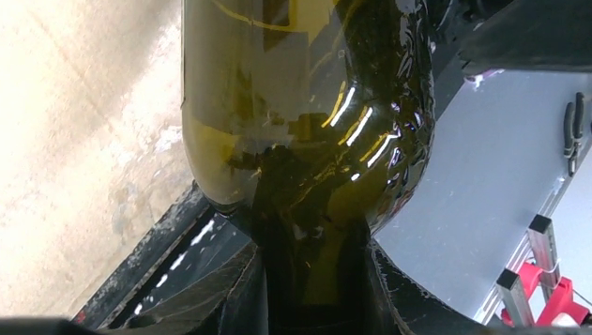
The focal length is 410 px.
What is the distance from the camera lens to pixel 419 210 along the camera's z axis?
1.328 feet

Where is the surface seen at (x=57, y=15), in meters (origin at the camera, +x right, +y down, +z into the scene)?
(-0.101, -0.065, 0.183)

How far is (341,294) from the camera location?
86 mm

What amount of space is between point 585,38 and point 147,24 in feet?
0.61

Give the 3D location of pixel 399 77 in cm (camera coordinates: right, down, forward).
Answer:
(2.6, -2.3, 10.1)

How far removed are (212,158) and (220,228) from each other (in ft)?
0.56

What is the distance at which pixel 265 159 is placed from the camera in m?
0.10

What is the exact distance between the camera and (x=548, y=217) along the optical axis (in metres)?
0.70

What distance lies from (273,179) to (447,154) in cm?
34.8

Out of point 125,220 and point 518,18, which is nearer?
point 518,18

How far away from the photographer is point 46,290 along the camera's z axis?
0.22 metres

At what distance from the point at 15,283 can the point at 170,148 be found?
0.314 ft

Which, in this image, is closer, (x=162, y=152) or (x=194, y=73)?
(x=194, y=73)

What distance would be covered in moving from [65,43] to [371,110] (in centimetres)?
15.4

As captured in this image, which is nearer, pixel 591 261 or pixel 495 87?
pixel 495 87

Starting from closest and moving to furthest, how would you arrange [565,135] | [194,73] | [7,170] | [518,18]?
1. [194,73]
2. [518,18]
3. [7,170]
4. [565,135]

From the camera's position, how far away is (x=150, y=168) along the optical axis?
229 mm

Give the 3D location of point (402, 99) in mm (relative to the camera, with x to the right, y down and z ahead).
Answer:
(27, -17, 101)

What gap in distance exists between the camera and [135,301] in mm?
248

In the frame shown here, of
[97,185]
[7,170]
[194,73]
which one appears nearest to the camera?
[194,73]

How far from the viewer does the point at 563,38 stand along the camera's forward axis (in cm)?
12.6

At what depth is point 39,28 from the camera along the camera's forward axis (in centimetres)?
18.0

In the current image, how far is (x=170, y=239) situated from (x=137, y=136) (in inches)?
2.64
